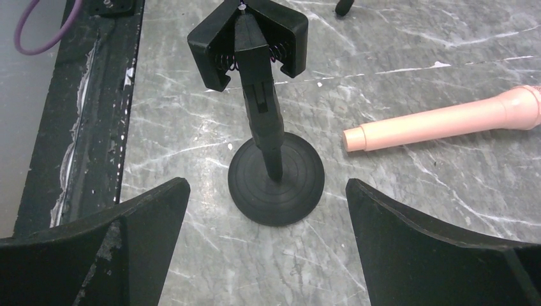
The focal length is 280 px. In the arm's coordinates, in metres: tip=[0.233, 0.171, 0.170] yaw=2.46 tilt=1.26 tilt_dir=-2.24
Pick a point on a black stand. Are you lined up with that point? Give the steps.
Black stand: at (277, 173)
Going straight down, the gripper lands at: (279, 225)
Offset right in the image ≈ 0.000 m
Offset up in the image ≈ 0.048 m
Image right, in the arm's axes = (cos(yaw), sin(yaw)) = (cos(2.46), sin(2.46)) = (-0.777, 0.630)
Image up, in the arm's axes = (-sin(yaw), cos(yaw)) = (-0.630, -0.777)
Move = offset right · image right + offset up · image up = 0.000 · (-0.777, 0.630) + 0.048 · (-0.630, -0.777) = (-0.030, -0.037) m
New position = tip + move = (0.233, 0.171) + (-0.030, -0.037) = (0.203, 0.134) m
Length of the move = √((-0.030)² + (-0.037)²) = 0.048 m
Lined up (within 0.02 m)? 0.048 ≥ 0.02, so no
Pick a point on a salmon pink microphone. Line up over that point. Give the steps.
Salmon pink microphone: at (510, 111)
Going straight down, the gripper lands at: (279, 225)
Offset right in the image ≈ 0.251 m
Offset up in the image ≈ 0.112 m
Image right, in the arm's axes = (cos(yaw), sin(yaw)) = (cos(2.46), sin(2.46)) = (-0.777, 0.630)
Image up, in the arm's axes = (-sin(yaw), cos(yaw)) = (-0.630, -0.777)
Move = offset right · image right + offset up · image up = 0.251 · (-0.777, 0.630) + 0.112 · (-0.630, -0.777) = (-0.266, 0.071) m
New position = tip + move = (0.233, 0.171) + (-0.266, 0.071) = (-0.033, 0.242) m
Length of the move = √((-0.266)² + 0.071²) = 0.275 m
Already lined up (within 0.02 m)? 0.275 ≥ 0.02, so no
